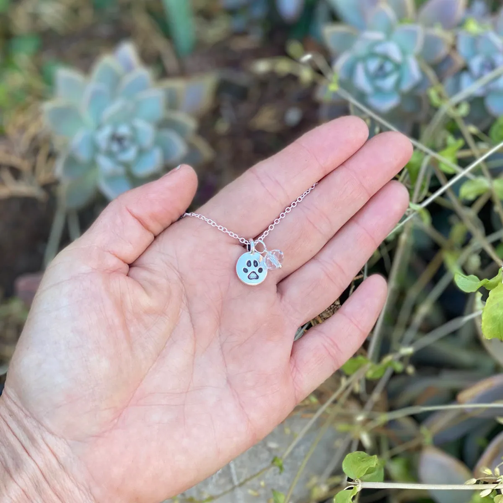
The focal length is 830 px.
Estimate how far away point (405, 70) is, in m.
0.365
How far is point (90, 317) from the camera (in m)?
0.291
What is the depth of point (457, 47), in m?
0.366
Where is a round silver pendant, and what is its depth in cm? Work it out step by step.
Pixel: (251, 268)
Edges: (246, 253), (257, 284)
Span in the image = √((257 - 246)² + (284 - 253)²) = 33 px
Actual span ≈ 1.2 cm
Depth = focal length × actual span / span in the image = 830 × 1.2 / 33 = 30.2 cm
